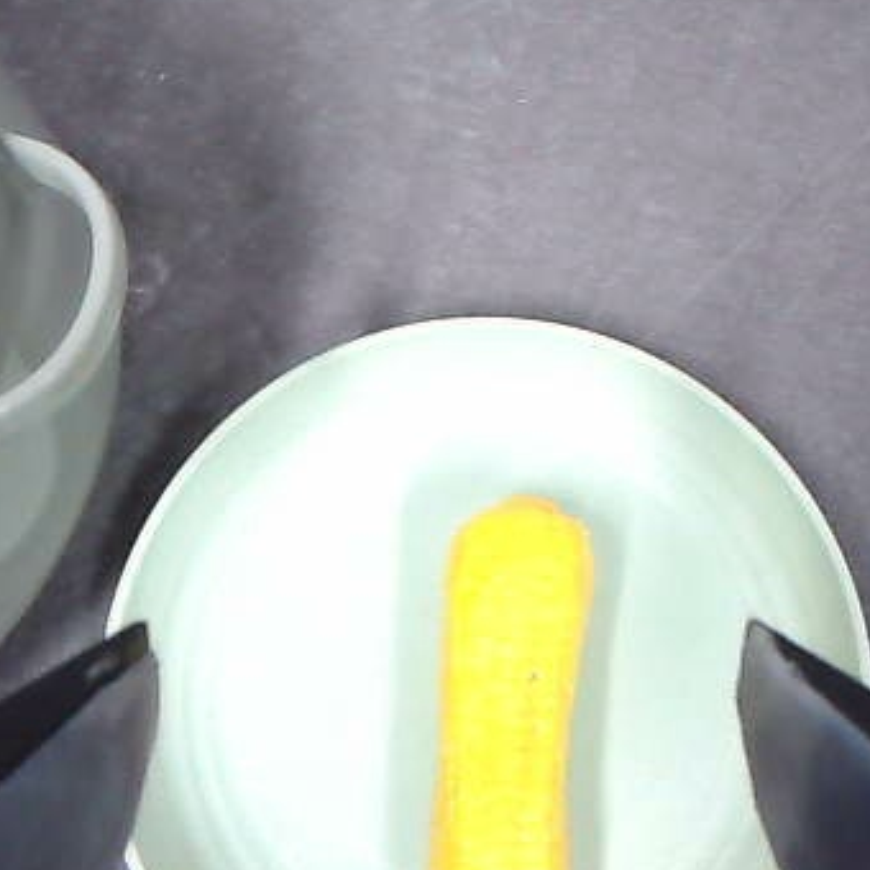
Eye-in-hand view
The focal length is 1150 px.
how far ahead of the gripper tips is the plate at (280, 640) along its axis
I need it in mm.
The plate at (280, 640) is 167 mm ahead.
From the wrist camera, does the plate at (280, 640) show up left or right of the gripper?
My answer: left.
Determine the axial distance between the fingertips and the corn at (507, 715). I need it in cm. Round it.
About 12 cm, forward only.
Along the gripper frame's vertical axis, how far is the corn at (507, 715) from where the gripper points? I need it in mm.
The TCP, moving up or down in the gripper frame to center on the corn at (507, 715), needs to go 95 mm down.
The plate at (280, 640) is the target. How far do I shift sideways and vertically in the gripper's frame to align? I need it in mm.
It's 48 mm left and 102 mm down in the gripper's frame.
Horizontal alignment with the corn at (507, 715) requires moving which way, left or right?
Right for the corn at (507, 715).
